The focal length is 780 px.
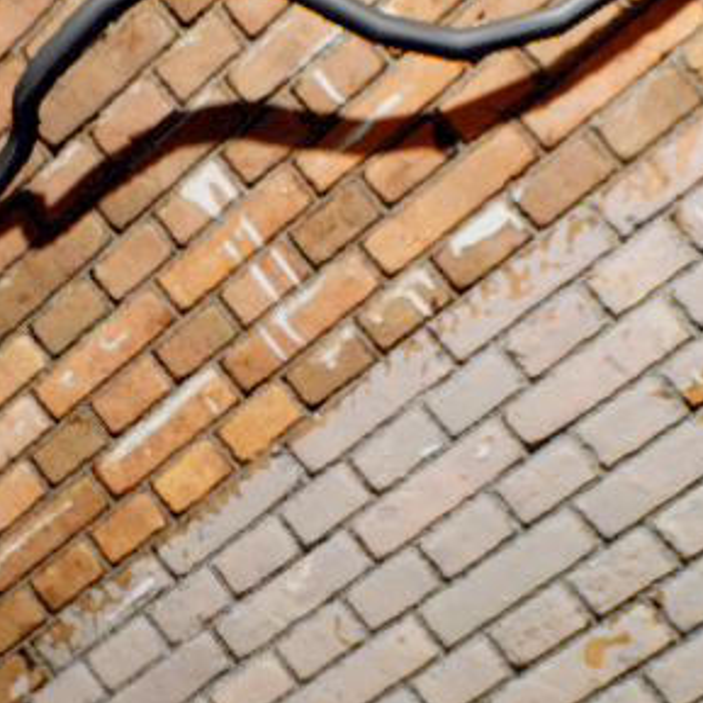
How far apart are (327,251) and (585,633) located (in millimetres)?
763

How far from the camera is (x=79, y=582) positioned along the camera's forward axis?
1363 millimetres

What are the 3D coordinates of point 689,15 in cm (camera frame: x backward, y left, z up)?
(-137, -50, 50)

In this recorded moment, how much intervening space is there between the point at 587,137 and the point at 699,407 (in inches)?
18.2

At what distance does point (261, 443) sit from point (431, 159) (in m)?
0.55

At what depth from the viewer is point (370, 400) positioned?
1.36 meters

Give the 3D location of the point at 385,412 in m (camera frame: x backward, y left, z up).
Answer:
(-1.36, -0.05, -0.11)

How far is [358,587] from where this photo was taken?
52.9 inches

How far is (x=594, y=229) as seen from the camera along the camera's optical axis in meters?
1.36

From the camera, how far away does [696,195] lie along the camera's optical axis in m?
1.36

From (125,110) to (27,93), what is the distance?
24cm

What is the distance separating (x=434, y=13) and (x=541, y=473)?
2.53 ft

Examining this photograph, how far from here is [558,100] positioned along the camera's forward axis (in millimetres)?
1374

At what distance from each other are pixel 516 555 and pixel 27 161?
1.06m

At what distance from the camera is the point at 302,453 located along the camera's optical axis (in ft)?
4.47

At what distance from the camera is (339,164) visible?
1.38 meters

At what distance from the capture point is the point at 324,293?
137cm

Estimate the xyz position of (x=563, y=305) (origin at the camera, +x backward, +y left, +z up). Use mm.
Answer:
(-1360, -327, 66)
